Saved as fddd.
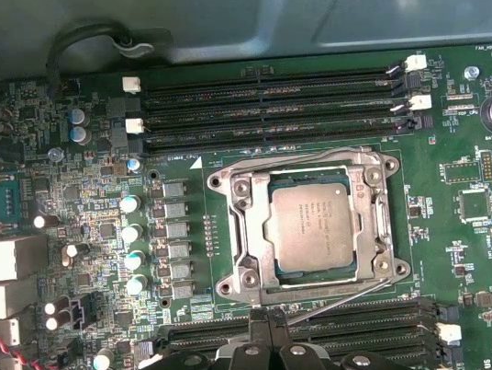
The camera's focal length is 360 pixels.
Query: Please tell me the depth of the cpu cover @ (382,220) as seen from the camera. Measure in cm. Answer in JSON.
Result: {"estimate_cm": 18.8}
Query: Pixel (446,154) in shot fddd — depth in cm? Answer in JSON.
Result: {"estimate_cm": 19.8}
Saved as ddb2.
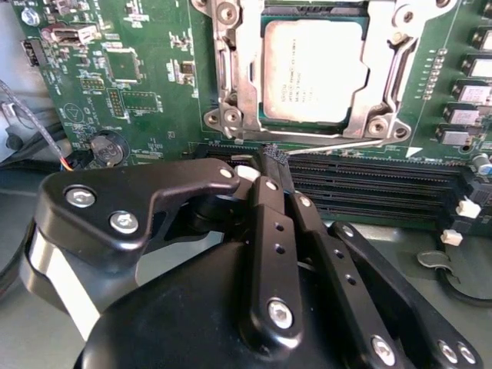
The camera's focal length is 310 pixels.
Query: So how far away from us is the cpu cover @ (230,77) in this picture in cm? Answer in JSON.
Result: {"estimate_cm": 14.0}
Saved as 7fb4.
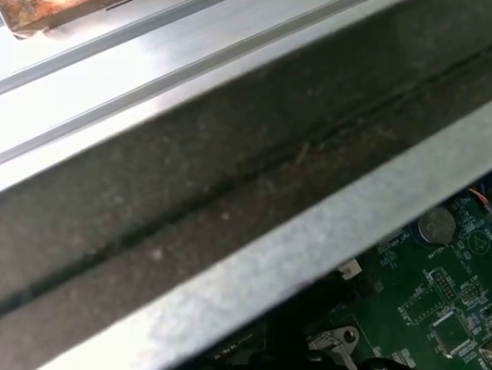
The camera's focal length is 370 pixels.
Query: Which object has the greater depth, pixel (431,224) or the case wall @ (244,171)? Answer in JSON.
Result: {"estimate": "pixel (431,224)"}
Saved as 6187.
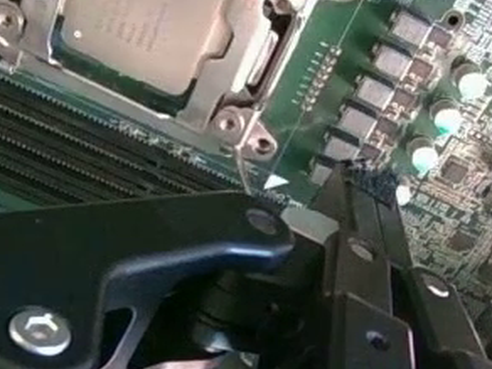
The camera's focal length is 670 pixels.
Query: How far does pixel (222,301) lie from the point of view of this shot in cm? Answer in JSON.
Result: {"estimate_cm": 10.7}
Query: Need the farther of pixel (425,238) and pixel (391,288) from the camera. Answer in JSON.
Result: {"estimate": "pixel (425,238)"}
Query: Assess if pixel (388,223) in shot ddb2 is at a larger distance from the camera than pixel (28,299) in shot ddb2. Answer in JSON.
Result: {"estimate": true}
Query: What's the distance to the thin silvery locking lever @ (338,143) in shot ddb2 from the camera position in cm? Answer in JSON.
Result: {"estimate_cm": 15.4}
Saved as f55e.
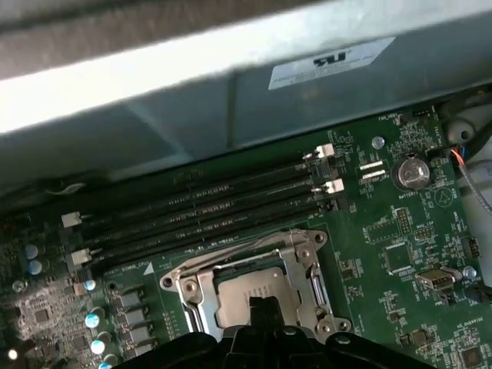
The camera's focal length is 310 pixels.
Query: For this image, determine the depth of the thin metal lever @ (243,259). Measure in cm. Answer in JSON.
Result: {"estimate_cm": 17.5}
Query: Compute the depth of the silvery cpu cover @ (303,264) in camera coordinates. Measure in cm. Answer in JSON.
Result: {"estimate_cm": 17.9}
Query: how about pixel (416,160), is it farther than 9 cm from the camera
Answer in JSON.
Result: {"estimate": true}
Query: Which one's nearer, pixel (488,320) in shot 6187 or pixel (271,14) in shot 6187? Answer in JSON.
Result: {"estimate": "pixel (271,14) in shot 6187"}
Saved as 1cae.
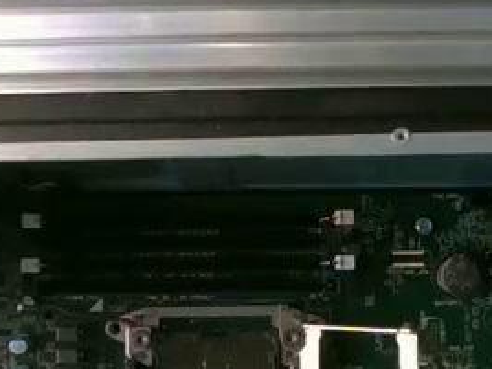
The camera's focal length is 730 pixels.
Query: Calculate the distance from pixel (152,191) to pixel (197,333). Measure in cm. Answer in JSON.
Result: {"estimate_cm": 7.0}
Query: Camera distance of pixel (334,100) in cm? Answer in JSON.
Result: {"estimate_cm": 20.0}
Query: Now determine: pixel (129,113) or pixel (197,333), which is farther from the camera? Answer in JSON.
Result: {"estimate": "pixel (197,333)"}
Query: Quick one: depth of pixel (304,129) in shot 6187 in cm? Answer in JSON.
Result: {"estimate_cm": 21.0}
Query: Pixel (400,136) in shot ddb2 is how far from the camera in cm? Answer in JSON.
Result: {"estimate_cm": 14.7}
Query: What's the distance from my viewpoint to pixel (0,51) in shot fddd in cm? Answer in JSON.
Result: {"estimate_cm": 15.6}
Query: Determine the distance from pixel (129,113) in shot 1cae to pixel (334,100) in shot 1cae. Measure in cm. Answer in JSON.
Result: {"estimate_cm": 5.6}
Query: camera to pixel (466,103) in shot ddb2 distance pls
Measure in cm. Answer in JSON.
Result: {"estimate_cm": 13.1}
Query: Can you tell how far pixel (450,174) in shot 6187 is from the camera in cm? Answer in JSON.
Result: {"estimate_cm": 20.8}
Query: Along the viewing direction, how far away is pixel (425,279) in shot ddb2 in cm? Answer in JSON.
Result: {"estimate_cm": 16.2}
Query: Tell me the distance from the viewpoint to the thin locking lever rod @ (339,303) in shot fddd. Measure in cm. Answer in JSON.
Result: {"estimate_cm": 19.1}
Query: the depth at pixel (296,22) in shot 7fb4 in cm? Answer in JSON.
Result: {"estimate_cm": 22.6}
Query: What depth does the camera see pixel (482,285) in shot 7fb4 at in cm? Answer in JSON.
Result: {"estimate_cm": 18.0}
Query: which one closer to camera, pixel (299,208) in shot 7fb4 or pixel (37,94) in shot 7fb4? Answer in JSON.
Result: {"estimate": "pixel (299,208) in shot 7fb4"}
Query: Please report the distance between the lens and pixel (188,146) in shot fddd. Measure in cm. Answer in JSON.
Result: {"estimate_cm": 19.0}
